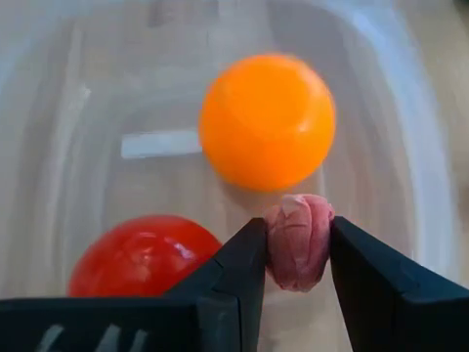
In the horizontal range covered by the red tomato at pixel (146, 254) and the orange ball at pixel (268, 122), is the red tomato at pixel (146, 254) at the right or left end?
left

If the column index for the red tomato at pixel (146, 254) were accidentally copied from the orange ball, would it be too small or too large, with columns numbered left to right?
too large

